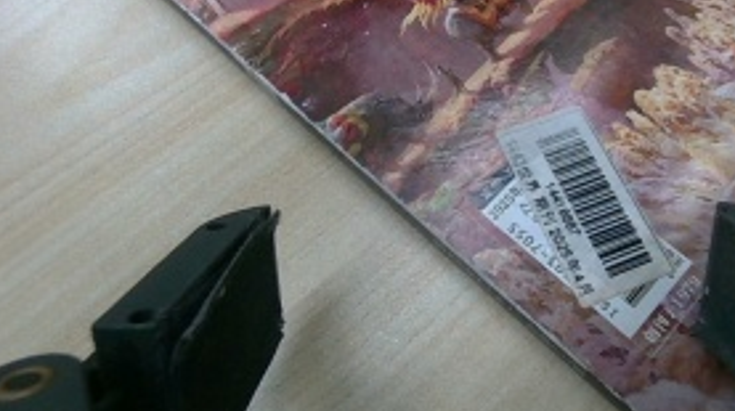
Input: What's the biggest dimension of the white barcode sticker at <611, 258>?
Output: about 0.038 m
Input: Verify: width of the white barcode sticker at <611, 258> > 0.04 m?
Output: no
Input: Which is farther away in this picture, the magazine or the white barcode sticker at <611, 258>?
Output: the magazine
